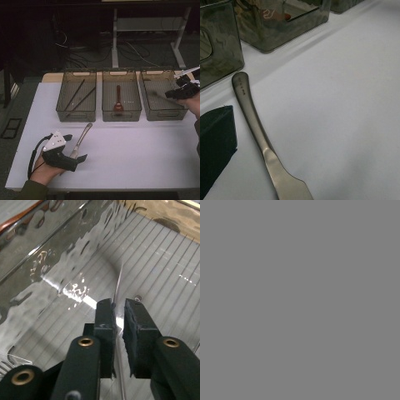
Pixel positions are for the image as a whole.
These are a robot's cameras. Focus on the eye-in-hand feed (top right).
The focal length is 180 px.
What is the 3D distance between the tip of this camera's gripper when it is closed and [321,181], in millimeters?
58

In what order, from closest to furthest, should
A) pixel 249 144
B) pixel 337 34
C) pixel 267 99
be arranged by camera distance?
pixel 249 144
pixel 267 99
pixel 337 34

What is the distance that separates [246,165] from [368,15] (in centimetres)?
34.3

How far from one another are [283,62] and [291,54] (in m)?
0.020

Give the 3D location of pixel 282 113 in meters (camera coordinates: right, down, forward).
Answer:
(-0.017, 0.012, 0.175)

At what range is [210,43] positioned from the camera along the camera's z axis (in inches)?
6.74

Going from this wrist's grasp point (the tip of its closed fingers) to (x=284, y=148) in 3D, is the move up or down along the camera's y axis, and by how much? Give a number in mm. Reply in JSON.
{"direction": "down", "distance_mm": 34}

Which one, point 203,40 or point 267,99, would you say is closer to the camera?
point 267,99

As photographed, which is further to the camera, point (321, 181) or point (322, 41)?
point (322, 41)

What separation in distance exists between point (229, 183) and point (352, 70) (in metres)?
0.178

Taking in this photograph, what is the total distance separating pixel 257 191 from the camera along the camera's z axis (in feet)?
0.413

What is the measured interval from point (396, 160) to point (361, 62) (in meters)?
0.134

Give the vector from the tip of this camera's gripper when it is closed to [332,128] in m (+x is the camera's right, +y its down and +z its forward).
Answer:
(0.015, 0.020, 0.052)

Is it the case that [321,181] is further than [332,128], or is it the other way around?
[332,128]

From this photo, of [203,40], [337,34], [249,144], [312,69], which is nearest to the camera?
[249,144]

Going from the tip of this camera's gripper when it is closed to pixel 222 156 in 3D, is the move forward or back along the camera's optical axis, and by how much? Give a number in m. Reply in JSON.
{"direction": "back", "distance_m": 0.035}

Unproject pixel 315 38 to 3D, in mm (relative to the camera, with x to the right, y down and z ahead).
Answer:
(24, -93, 273)

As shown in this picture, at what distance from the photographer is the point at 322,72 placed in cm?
21.8

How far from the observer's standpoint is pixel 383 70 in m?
0.226

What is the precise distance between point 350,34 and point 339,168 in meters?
0.223

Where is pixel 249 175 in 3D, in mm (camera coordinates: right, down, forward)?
(-37, 56, 134)

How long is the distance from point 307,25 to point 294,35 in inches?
1.15

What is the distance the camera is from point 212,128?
6.9 centimetres

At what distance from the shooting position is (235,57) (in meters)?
0.201

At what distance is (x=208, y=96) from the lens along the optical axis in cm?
18.6

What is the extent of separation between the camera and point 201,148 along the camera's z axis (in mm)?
63

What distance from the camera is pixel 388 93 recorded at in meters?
0.198
